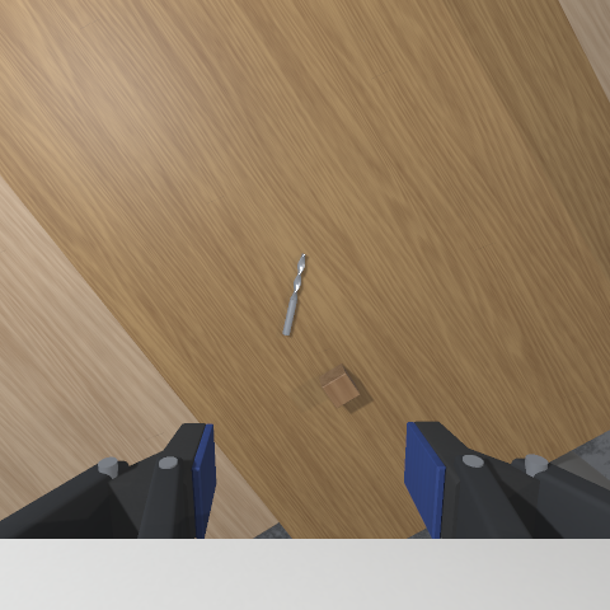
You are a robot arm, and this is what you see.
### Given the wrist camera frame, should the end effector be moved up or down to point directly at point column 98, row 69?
Up

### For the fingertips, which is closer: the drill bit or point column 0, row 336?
The drill bit

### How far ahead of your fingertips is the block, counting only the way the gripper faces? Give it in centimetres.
21.0 centimetres

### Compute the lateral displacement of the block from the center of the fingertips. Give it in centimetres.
4.5 centimetres right

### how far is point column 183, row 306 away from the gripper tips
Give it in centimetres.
25.3 centimetres

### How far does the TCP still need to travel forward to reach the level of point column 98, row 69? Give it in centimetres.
23.3 centimetres

